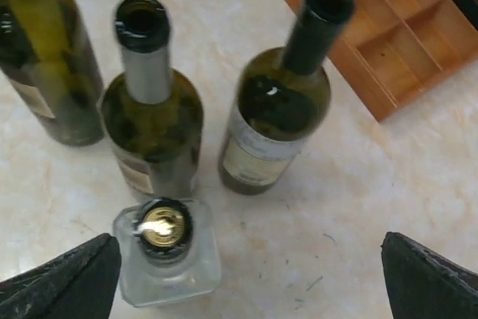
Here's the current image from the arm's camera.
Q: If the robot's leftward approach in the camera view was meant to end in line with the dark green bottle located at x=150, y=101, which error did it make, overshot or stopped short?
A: stopped short
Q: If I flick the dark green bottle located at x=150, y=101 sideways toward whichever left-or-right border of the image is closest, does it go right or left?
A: left
